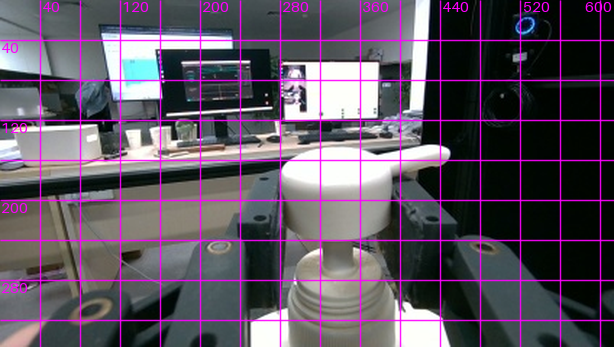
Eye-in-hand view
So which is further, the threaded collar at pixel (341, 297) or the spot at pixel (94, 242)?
I think the spot at pixel (94, 242).

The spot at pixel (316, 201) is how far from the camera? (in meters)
It's about 0.09 meters away.

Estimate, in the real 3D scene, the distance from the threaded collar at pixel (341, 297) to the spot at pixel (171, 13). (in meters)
Close to 5.98 meters.

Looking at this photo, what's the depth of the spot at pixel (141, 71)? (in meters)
Close to 3.54 meters.

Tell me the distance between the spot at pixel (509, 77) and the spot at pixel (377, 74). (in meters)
Approximately 0.80 meters.

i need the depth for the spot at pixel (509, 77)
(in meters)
It's 1.12 meters away.

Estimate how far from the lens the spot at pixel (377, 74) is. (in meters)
The depth is 1.82 meters.

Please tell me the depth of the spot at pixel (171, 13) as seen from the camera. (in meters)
Close to 5.01 meters.

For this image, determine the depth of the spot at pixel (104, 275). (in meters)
Roughly 1.55 meters from the viewpoint.

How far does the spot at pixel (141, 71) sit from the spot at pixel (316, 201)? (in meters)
roughly 4.11 meters

